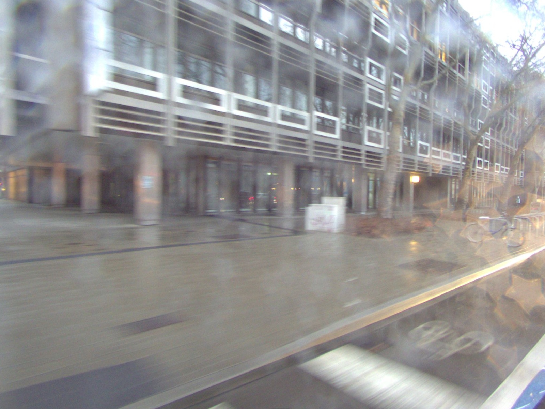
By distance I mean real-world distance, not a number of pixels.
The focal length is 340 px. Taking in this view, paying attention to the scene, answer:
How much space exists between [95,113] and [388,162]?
1125 cm

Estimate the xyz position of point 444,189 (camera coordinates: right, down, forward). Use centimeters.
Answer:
(1714, -146, 3315)

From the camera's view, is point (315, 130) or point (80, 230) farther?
point (315, 130)

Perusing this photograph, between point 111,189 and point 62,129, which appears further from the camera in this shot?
point 111,189

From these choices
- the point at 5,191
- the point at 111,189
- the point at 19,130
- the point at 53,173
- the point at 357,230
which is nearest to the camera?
the point at 357,230

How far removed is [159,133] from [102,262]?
5.84m

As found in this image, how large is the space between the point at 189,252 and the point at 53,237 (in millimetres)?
4364

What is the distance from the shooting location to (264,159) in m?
20.3

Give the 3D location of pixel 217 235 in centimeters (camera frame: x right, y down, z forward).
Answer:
(-172, 93, 1075)

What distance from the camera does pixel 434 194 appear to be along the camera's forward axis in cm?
3384

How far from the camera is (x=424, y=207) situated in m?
33.2

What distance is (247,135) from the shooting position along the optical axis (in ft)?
50.6

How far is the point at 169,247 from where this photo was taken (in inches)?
329

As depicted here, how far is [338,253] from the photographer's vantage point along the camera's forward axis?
8066 millimetres

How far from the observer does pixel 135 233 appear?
421 inches

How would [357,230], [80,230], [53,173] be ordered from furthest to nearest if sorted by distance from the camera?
[53,173] > [357,230] > [80,230]

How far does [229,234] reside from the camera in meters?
11.1

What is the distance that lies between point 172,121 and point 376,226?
8.46 metres

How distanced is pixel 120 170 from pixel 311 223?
1819cm

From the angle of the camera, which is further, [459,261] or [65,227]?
[65,227]

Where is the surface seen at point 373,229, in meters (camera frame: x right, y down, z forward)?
(3.68, 0.88, 12.18)

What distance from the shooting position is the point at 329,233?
39.6ft

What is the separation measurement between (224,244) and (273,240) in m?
1.59
